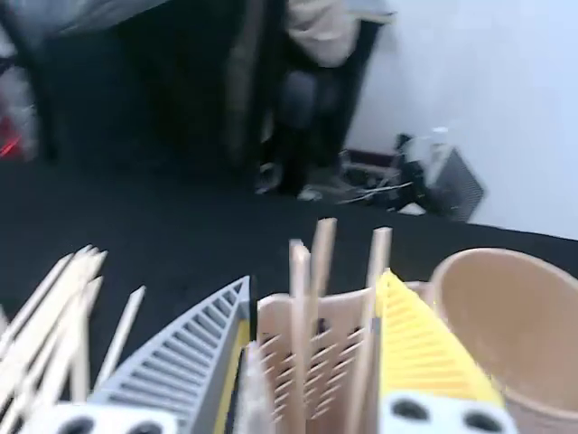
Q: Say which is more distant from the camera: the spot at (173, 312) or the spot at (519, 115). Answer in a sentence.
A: In terms of distance to the camera, between the spot at (173, 312) and the spot at (519, 115) the larger belongs to the spot at (519, 115).
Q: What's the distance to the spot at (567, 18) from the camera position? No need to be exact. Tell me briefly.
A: The depth of the spot at (567, 18) is 91 centimetres.
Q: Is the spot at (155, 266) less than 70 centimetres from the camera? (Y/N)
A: Y.
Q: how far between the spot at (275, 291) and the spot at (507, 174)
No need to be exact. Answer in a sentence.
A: The actual distance between the spot at (275, 291) and the spot at (507, 174) is close to 97 centimetres.
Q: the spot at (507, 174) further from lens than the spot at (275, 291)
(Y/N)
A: Y.
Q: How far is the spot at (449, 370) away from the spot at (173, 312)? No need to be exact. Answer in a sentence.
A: Taking depth into account, the spot at (449, 370) and the spot at (173, 312) are 29 centimetres apart.
